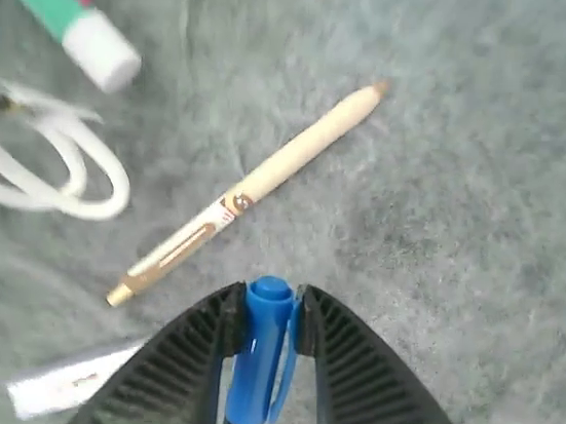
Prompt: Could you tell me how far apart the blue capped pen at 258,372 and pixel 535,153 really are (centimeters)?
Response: 15.8 cm.

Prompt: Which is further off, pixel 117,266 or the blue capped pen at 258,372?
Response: Pixel 117,266.

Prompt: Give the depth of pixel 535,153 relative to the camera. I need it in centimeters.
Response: 20.4 cm.

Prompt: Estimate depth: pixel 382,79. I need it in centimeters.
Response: 20.5 cm.

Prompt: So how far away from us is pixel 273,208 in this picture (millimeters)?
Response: 207 mm.

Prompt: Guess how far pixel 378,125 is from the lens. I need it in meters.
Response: 0.205 m.

